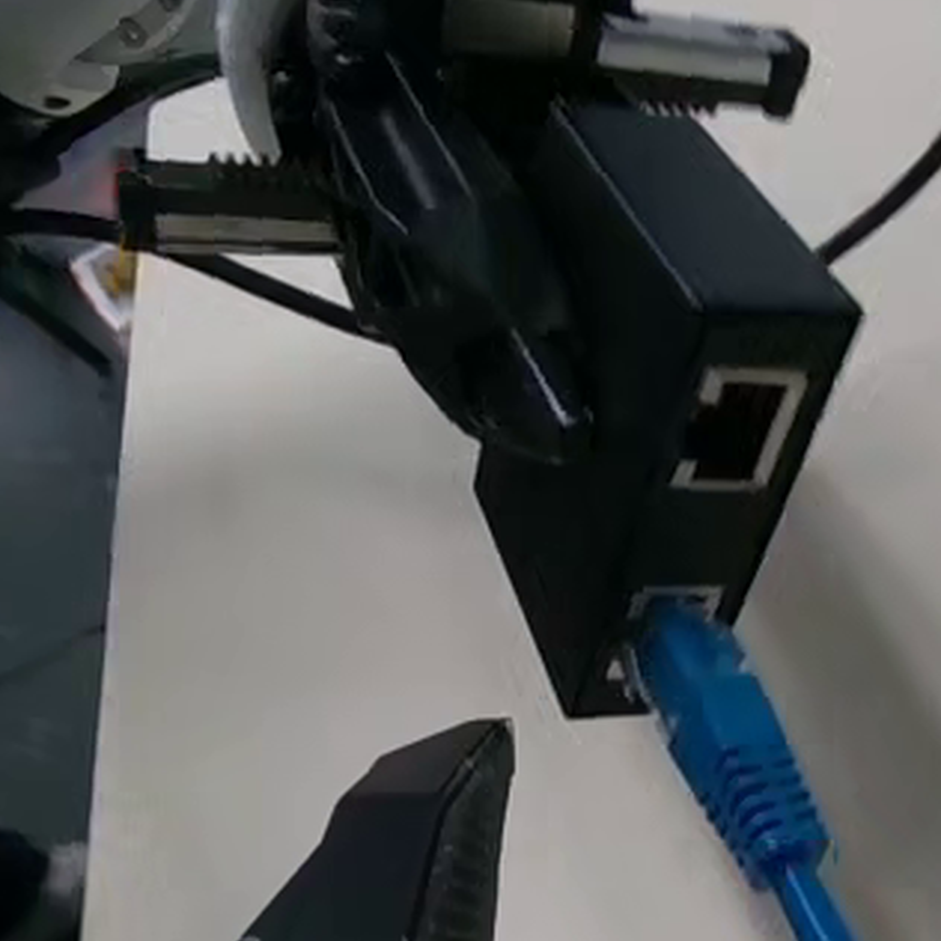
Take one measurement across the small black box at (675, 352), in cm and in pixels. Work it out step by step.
Real span ~ 6.6 cm
Edge pixels: (617, 714), (710, 138)
Span in pixels = sqrt((710 - 617)**2 + (714 - 138)**2) = 583 px
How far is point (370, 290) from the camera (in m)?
0.149
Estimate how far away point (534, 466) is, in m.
0.143
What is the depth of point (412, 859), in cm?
7.3
